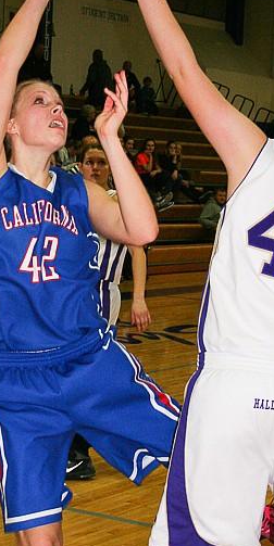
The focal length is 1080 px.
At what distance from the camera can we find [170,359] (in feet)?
27.5

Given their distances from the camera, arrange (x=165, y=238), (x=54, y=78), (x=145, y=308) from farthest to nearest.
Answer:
1. (x=54, y=78)
2. (x=165, y=238)
3. (x=145, y=308)

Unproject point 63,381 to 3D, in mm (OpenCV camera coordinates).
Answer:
(-183, 270, 2676)

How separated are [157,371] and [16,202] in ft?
16.9

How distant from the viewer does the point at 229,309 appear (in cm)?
244

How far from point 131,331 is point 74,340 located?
23.1 feet

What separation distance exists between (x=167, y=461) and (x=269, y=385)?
543 mm

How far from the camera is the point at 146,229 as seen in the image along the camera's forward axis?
2726mm

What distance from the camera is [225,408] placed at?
2380 mm

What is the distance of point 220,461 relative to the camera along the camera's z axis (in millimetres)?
2375

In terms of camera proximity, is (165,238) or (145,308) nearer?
(145,308)

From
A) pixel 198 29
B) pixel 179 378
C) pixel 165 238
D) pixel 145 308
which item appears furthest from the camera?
pixel 198 29

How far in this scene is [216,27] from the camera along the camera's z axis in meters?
24.1

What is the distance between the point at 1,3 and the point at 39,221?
54.4ft

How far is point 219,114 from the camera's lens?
2.41m

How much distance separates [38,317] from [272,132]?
64.9 ft

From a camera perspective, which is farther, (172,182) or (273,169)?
(172,182)

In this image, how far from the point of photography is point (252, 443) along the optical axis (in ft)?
7.81

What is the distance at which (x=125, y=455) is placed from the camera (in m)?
2.85

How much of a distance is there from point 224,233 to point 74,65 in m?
18.2

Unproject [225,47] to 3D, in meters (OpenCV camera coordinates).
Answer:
(1.95, -4.97, 24.05)

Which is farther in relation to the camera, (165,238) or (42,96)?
(165,238)

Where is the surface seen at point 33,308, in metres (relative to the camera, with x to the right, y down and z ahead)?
(-0.26, 0.09, 2.70)
